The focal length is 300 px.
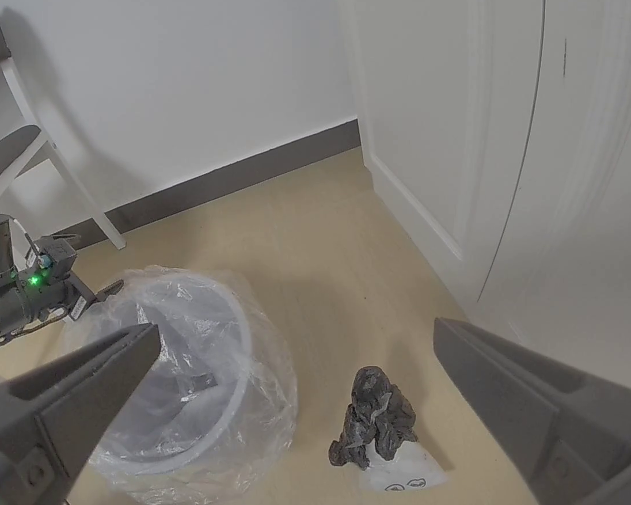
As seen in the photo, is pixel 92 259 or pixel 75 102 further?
pixel 92 259

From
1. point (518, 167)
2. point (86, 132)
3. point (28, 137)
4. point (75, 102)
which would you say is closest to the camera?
point (518, 167)

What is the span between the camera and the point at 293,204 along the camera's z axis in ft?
2.518

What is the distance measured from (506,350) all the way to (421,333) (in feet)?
1.512

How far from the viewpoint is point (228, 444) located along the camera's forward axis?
253 mm

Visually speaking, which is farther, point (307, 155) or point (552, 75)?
point (307, 155)

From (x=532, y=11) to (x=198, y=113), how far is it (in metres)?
0.710

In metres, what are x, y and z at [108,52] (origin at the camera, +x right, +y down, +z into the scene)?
(-0.469, -0.424, 0.471)

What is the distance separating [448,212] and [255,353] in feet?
0.988

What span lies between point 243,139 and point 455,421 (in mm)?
758

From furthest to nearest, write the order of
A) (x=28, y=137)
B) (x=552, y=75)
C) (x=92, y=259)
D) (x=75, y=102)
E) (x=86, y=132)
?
(x=92, y=259) → (x=86, y=132) → (x=75, y=102) → (x=28, y=137) → (x=552, y=75)

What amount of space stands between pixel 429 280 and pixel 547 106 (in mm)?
420

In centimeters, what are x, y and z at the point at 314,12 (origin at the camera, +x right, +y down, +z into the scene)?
(0.7, -55.1, 55.0)

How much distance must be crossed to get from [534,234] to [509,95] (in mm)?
126

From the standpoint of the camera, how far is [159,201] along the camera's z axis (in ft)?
2.605

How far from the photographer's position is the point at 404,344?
498 mm

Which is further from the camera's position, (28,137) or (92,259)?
(92,259)

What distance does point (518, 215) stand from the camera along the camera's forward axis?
255 millimetres

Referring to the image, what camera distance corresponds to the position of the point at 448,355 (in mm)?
93

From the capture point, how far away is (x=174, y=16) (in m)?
0.466

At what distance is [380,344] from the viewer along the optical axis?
50.6 cm

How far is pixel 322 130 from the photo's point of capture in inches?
31.13

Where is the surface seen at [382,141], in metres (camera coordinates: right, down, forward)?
(0.126, -0.198, 0.513)
